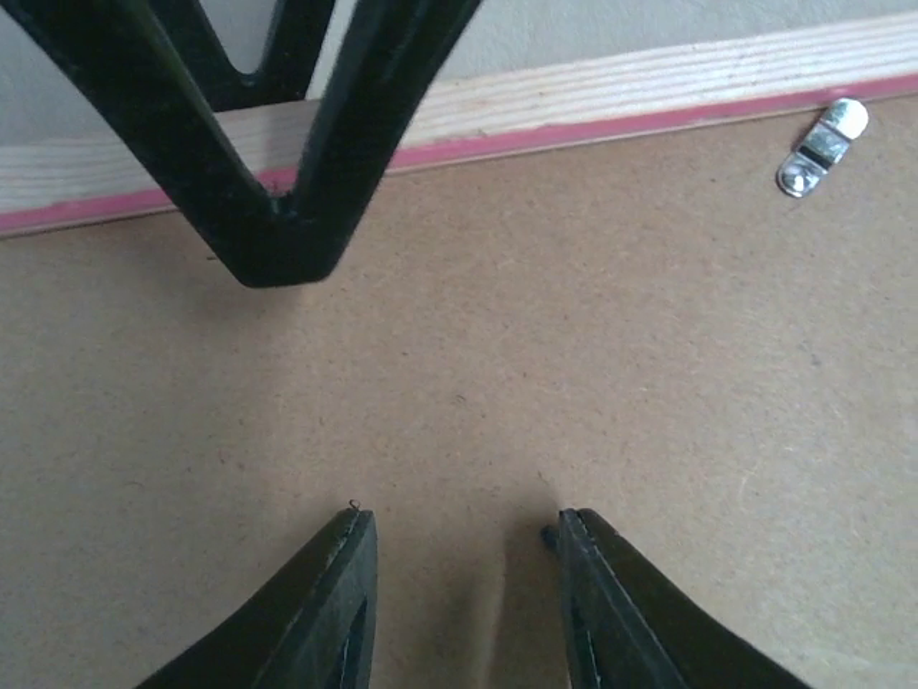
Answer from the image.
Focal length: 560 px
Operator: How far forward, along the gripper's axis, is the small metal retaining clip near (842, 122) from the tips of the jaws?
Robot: Only counting the approach direction, the small metal retaining clip near (842, 122) is forward of the fingertip plane by 6.2 cm.
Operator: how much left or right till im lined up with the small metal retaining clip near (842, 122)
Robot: Compared with the fingertips, the small metal retaining clip near (842, 122) sits off to the side by 8.3 cm right.
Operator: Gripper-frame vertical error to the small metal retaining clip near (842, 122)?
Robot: The up/down offset of the small metal retaining clip near (842, 122) from the tool axis, in the gripper's frame, is 6.3 cm up.
